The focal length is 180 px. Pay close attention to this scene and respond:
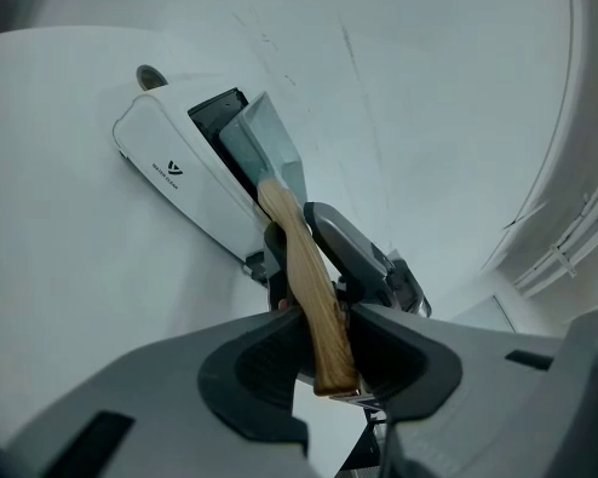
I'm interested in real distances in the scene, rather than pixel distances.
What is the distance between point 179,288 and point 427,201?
73.4cm

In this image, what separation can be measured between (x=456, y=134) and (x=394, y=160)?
227mm

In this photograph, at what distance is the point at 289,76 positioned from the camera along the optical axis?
278mm

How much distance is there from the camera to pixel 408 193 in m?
0.526

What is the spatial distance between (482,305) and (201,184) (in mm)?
2873

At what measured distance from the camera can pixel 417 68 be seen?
0.817ft

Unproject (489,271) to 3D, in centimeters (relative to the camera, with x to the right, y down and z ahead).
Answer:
(238.2, 49.8, 160.1)

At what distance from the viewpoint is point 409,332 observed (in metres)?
0.060

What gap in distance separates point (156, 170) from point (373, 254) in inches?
7.70

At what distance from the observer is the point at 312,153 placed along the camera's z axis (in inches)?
16.07

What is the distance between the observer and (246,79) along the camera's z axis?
0.274 meters

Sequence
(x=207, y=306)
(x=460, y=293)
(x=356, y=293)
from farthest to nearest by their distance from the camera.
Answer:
(x=460, y=293) > (x=207, y=306) > (x=356, y=293)

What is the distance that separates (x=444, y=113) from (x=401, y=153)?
6.64 inches

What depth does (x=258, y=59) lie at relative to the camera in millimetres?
249

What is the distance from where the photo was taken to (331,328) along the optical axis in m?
0.090

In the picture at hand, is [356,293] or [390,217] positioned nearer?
[356,293]

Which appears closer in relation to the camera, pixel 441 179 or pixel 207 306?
pixel 207 306

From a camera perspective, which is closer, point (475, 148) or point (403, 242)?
point (475, 148)

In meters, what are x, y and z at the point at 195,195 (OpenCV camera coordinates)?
(-0.102, -0.040, 0.166)

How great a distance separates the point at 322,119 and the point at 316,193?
0.663 feet

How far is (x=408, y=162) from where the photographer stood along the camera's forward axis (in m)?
0.439

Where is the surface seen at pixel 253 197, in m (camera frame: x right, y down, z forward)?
(-0.050, -0.044, 0.196)

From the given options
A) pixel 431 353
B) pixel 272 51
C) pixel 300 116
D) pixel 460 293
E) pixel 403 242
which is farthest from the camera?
pixel 460 293
